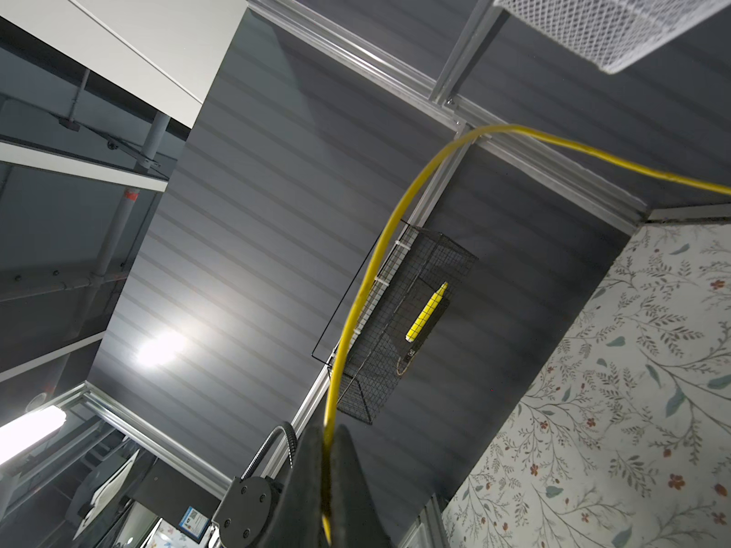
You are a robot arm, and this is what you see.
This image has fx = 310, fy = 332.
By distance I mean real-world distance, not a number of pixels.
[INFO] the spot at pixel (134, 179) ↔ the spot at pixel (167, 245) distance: 68 inches
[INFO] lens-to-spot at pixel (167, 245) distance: 28 inches
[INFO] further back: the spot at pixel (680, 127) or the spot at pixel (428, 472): the spot at pixel (428, 472)
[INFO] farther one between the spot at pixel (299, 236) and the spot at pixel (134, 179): the spot at pixel (134, 179)
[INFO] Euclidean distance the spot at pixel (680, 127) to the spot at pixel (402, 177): 16 inches
